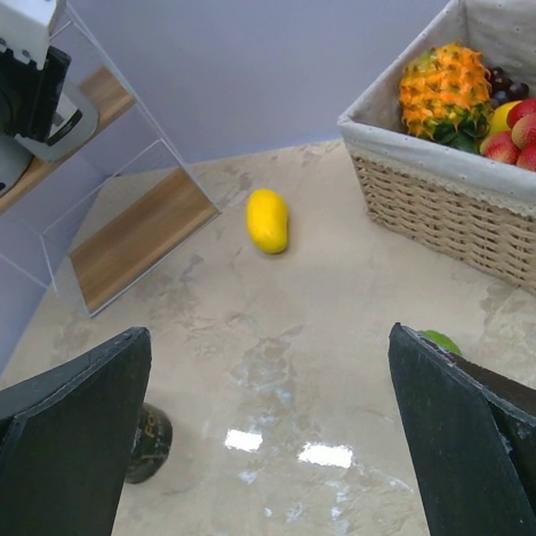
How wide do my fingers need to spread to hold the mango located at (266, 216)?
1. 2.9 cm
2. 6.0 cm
2. 6.0 cm
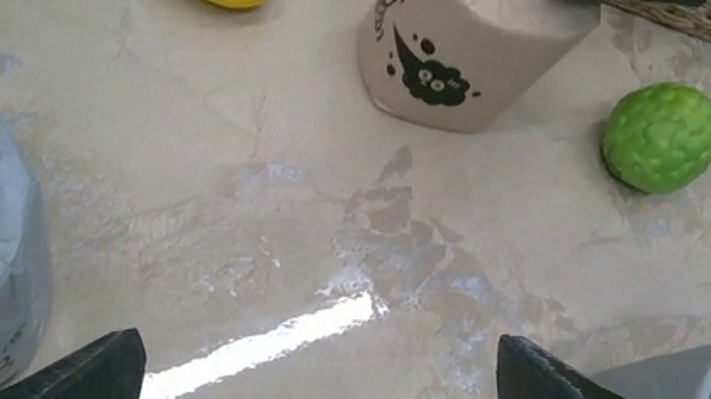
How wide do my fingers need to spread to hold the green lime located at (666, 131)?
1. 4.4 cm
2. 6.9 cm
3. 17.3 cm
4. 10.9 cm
2. 6.9 cm
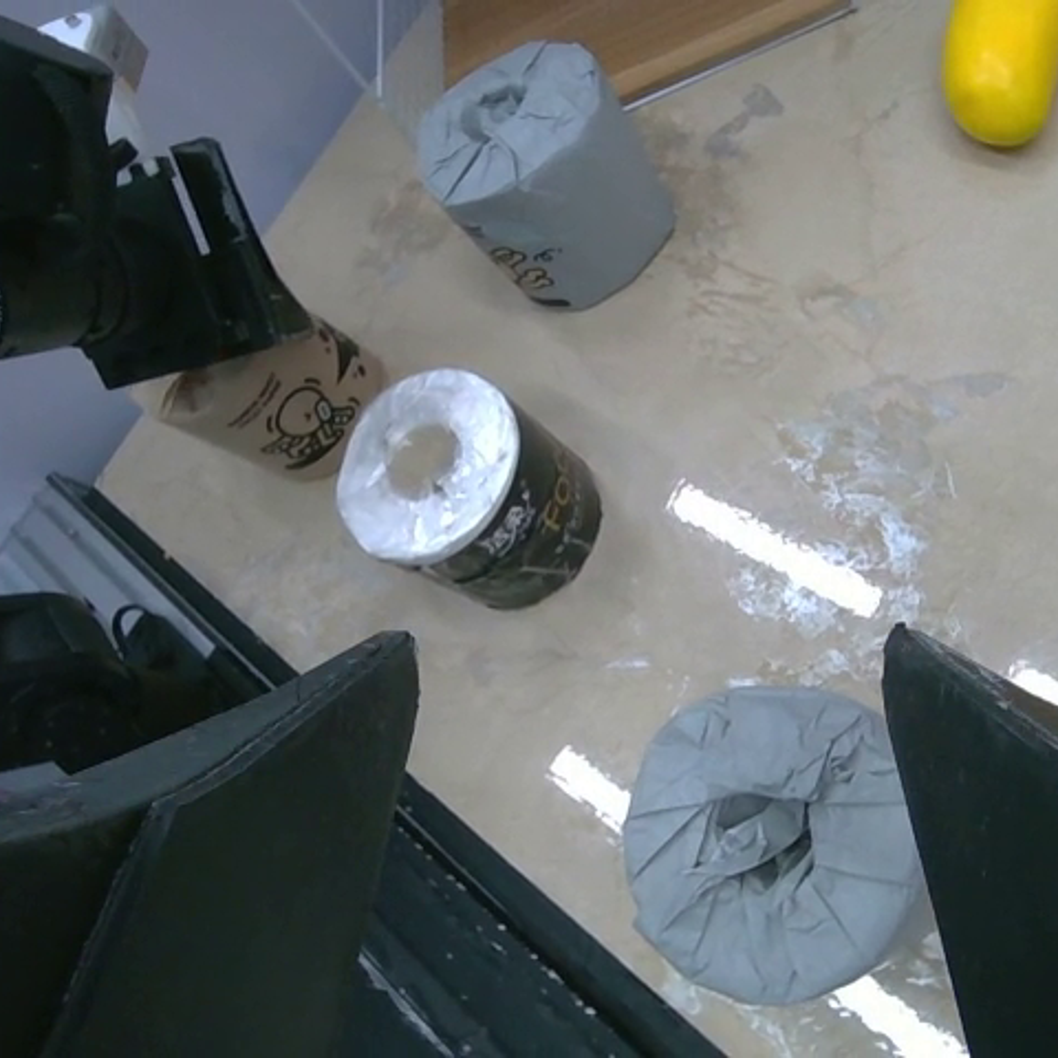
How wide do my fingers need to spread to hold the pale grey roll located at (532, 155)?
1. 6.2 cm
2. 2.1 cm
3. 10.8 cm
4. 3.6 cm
3. 10.8 cm
